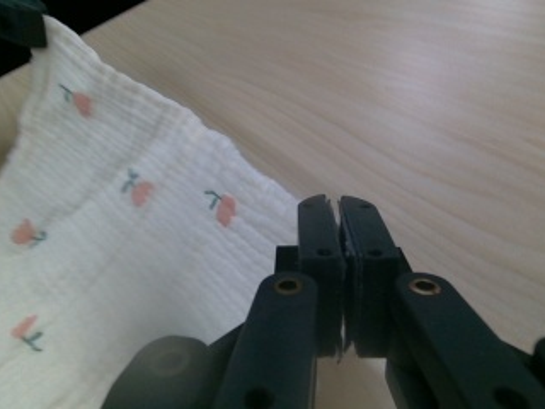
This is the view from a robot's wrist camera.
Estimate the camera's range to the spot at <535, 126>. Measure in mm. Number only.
201
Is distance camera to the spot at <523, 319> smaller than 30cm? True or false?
true
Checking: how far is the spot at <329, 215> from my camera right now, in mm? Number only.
95
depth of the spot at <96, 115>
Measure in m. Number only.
0.254
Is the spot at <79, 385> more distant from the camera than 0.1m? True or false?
true
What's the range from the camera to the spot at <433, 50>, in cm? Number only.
27.5
